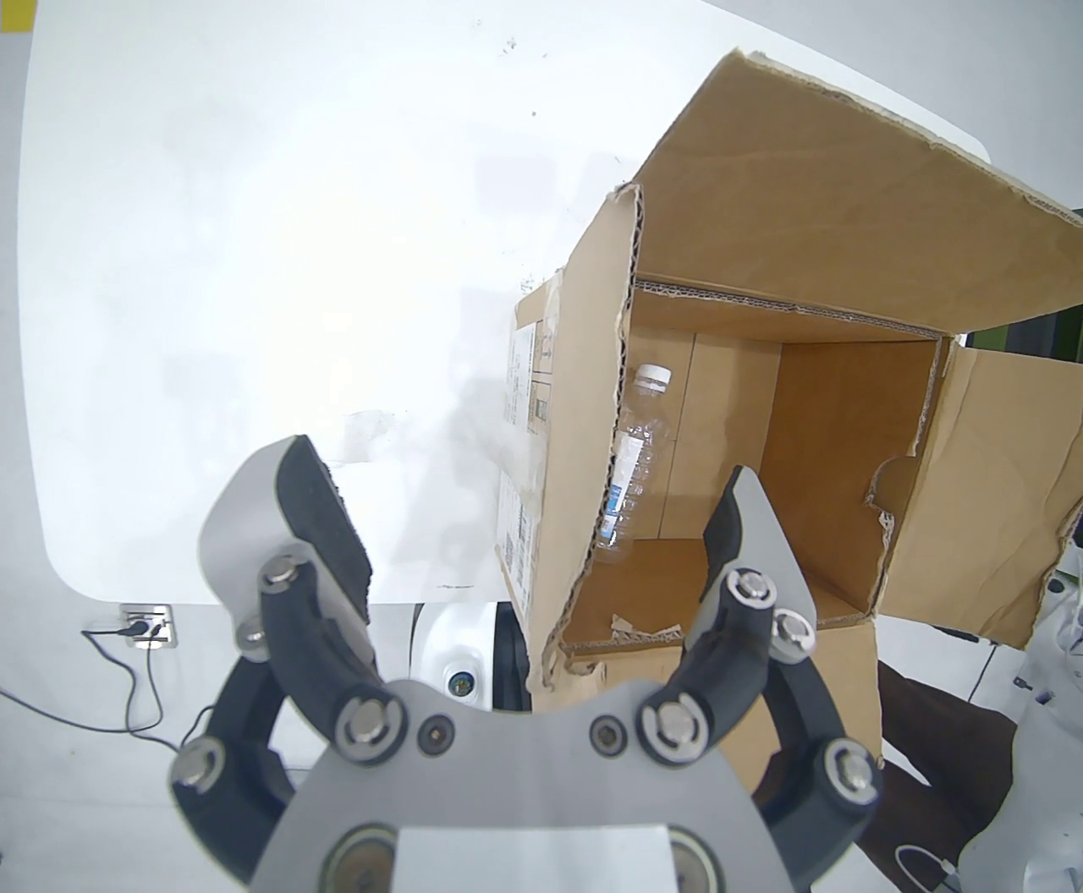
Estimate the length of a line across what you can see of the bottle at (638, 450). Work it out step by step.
Physical size ≈ 18.1 cm
Edge pixels: (618, 560), (654, 364)
Size in the image = √((654 - 618)² + (560 - 364)²) = 199 px
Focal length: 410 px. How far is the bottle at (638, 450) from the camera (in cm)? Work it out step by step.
Distance from the camera = focal length · physical size / size in the image = 410 · 18.1 / 199 = 37.3 cm
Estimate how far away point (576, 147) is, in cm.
34.3
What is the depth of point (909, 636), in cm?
152.9
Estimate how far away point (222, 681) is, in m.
0.976
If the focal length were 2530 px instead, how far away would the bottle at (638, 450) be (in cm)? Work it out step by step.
Distance from the camera = focal length · physical size / size in the image = 2530 · 18.1 / 199 = 230.1 cm
